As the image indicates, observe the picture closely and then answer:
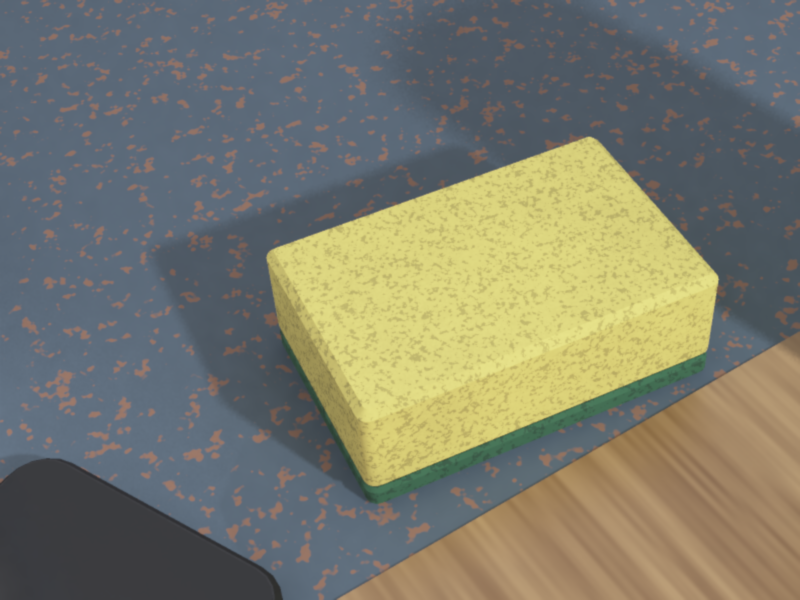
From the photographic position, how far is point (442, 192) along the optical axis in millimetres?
347

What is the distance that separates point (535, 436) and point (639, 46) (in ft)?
0.52

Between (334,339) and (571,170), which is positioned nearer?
(334,339)

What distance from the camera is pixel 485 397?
0.31 m

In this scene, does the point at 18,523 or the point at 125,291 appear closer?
the point at 18,523

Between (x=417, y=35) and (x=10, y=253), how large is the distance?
0.15 metres

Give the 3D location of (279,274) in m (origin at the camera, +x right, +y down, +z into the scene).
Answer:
(-0.029, -0.006, 0.332)

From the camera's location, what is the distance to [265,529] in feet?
1.05

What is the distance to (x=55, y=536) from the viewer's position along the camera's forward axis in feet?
1.03

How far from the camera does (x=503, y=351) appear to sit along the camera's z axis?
1.017 feet

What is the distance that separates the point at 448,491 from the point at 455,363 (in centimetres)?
3.5

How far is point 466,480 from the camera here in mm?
328

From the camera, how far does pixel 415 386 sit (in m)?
0.30

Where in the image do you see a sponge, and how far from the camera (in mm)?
[490,315], 318 mm

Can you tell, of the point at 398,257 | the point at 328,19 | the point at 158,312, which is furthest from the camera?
the point at 328,19

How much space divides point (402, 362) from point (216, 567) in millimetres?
61

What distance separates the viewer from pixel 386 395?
303 millimetres

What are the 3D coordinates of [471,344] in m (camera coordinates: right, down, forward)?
(0.016, 0.010, 0.312)
